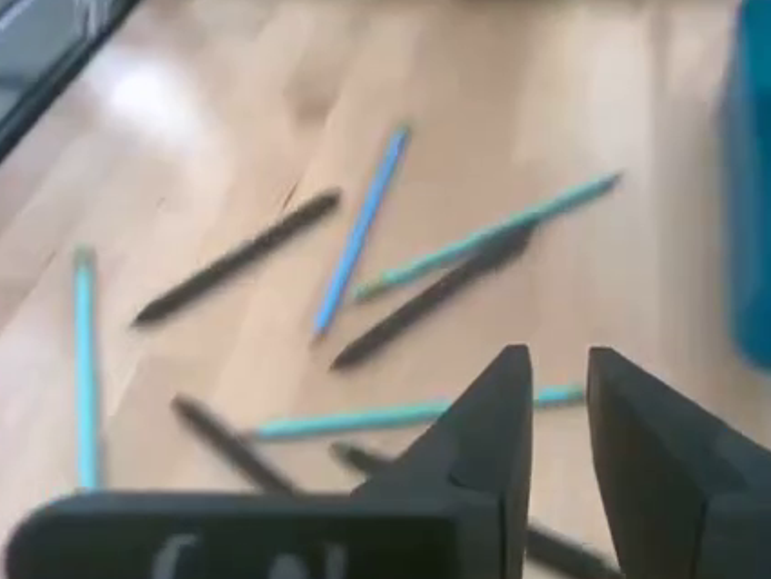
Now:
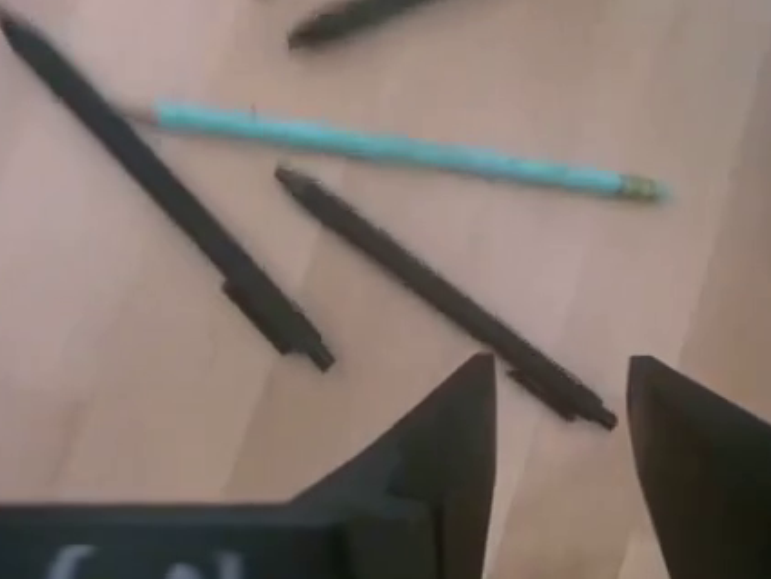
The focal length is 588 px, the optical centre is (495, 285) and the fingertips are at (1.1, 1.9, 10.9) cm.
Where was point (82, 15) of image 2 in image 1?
[220, 388]
